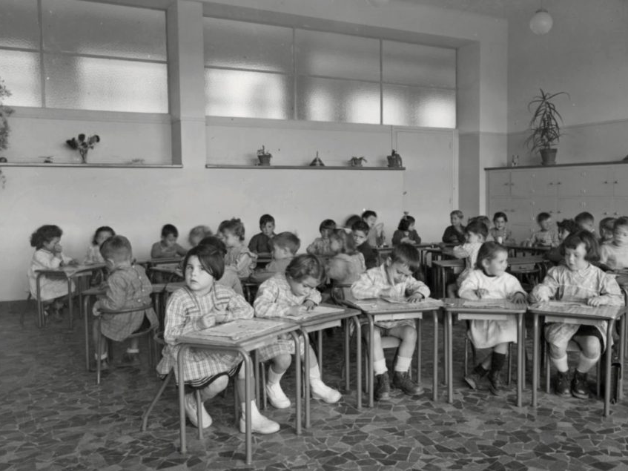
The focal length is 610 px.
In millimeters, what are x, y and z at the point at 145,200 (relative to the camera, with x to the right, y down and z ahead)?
(-2311, -480, 8490)

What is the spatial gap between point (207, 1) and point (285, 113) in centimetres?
206

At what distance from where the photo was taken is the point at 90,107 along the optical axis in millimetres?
8441

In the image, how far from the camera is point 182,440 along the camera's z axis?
3292mm

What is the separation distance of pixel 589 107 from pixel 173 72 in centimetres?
648

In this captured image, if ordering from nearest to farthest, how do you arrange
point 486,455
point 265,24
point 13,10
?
point 486,455 → point 13,10 → point 265,24

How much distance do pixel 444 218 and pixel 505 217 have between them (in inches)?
106

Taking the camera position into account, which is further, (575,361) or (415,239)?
(415,239)

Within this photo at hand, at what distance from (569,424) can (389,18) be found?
7980 millimetres

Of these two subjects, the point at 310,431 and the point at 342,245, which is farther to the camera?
the point at 342,245

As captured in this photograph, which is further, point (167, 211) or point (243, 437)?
point (167, 211)

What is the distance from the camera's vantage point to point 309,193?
9667 millimetres

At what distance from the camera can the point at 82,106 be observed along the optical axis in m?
8.39

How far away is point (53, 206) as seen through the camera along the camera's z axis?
315 inches

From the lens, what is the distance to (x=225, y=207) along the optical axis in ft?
29.6

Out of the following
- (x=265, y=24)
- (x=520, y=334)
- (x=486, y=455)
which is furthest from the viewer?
(x=265, y=24)

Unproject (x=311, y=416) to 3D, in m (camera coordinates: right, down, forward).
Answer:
(-0.01, 1.12, 3.78)

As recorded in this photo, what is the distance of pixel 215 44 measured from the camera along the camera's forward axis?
30.1 ft

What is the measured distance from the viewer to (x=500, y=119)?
11137mm

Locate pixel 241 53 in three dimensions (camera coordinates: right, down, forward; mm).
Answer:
(-1107, -2777, 9363)

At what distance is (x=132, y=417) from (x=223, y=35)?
6789 millimetres

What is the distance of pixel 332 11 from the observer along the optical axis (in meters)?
9.53

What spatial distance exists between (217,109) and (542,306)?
6634mm
